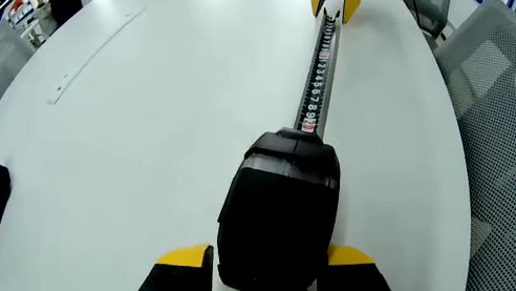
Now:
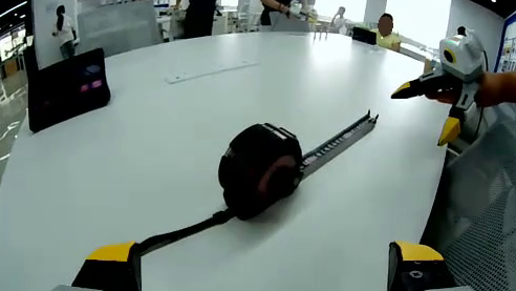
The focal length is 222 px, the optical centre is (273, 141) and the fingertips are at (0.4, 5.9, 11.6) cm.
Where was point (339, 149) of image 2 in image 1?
[330, 78]
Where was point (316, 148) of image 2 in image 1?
[302, 100]
